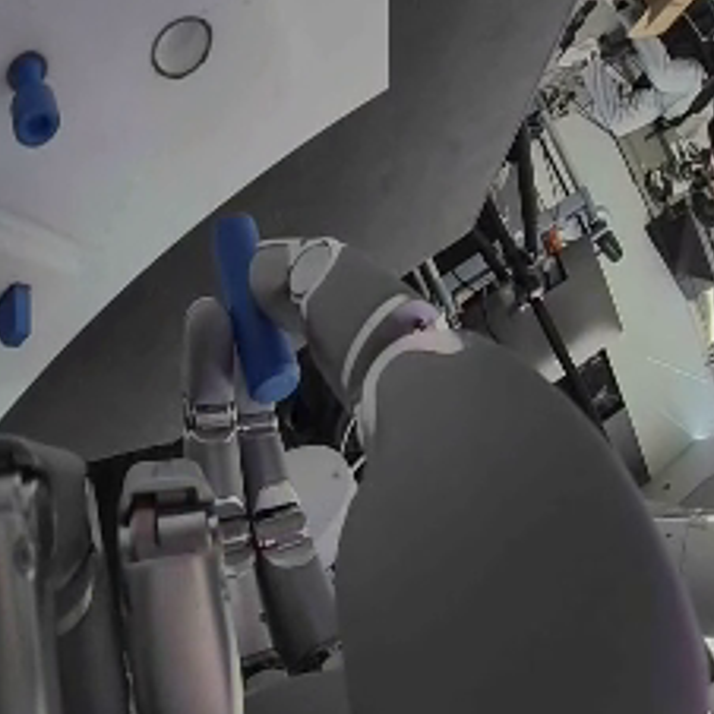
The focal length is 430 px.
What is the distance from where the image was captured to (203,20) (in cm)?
12.0

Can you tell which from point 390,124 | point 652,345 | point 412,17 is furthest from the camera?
point 652,345

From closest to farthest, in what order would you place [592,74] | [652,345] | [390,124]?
[390,124] → [592,74] → [652,345]

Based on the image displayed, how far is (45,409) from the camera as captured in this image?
0.902 feet

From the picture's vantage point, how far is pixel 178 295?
0.946 feet

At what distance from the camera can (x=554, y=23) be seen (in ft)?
0.810

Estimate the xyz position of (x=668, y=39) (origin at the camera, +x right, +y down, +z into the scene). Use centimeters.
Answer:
(158.8, -137.1, 162.9)

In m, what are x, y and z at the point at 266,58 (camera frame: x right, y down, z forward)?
(-0.036, -0.097, 0.154)

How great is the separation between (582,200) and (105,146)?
1610mm

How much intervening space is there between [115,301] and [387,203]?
0.246 metres

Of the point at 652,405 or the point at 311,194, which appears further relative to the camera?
the point at 652,405

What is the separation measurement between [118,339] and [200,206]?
12.2 centimetres

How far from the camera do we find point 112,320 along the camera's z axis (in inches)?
9.89

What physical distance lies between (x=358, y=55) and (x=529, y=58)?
16.9 cm

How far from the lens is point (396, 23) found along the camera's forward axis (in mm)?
188

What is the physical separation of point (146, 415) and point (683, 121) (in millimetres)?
2935

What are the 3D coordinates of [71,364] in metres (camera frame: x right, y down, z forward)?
(-0.199, 0.000, 0.255)

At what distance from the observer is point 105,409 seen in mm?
362

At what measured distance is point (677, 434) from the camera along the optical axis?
286.5 cm

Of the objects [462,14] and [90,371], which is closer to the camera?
[462,14]

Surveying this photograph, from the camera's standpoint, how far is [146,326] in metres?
0.292

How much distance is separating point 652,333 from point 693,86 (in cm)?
162.0
